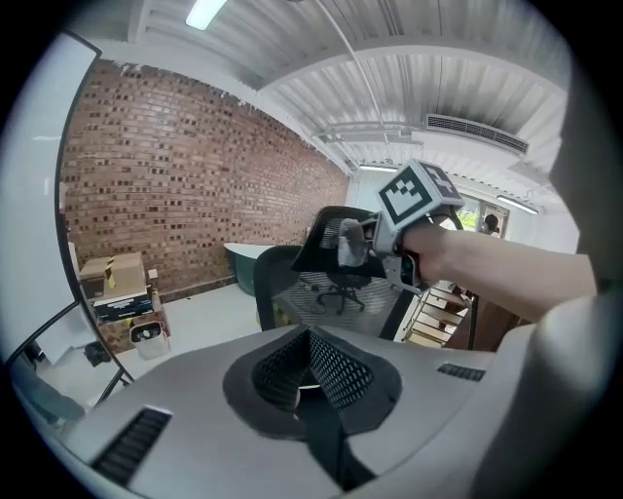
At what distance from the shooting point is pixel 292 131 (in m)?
1.86

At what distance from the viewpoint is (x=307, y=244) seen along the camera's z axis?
0.28 metres

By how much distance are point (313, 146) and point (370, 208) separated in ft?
6.63

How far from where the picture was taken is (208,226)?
54.74 inches

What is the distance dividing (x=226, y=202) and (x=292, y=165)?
118.6 centimetres

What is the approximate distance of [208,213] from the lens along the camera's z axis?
1.35 metres

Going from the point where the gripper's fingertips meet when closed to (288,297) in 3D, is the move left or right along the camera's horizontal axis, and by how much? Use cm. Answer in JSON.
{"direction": "left", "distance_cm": 6.5}

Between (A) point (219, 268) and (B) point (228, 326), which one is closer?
(B) point (228, 326)

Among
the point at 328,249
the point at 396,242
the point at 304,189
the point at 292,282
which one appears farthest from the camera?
the point at 304,189

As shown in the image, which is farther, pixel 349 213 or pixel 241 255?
pixel 241 255

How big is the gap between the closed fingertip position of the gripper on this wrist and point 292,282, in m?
0.25

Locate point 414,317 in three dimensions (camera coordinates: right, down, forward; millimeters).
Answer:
(1248, 859, 1469)

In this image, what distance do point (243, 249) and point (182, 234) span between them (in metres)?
0.68

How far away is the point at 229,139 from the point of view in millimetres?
1248

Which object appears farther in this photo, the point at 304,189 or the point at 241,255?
the point at 304,189

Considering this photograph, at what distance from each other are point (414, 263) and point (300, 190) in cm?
247.6

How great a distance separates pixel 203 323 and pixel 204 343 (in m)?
0.23

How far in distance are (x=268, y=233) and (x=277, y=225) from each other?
211 millimetres

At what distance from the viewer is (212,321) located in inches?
44.39

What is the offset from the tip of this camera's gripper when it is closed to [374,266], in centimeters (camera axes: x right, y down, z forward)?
(13.7, -0.7, 21.2)

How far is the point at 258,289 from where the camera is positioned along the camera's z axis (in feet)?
1.07

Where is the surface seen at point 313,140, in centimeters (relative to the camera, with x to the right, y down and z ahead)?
(4.6, -185.5, 225.0)

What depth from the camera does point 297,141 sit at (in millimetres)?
2011

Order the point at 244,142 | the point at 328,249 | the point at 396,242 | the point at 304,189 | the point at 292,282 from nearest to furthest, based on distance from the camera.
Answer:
the point at 396,242 < the point at 328,249 < the point at 292,282 < the point at 244,142 < the point at 304,189

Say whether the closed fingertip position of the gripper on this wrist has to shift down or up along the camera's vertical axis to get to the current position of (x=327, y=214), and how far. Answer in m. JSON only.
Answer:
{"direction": "up", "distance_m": 0.118}

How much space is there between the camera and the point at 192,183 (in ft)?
3.68

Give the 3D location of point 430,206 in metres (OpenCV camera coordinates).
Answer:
(0.113, -0.038, 0.114)
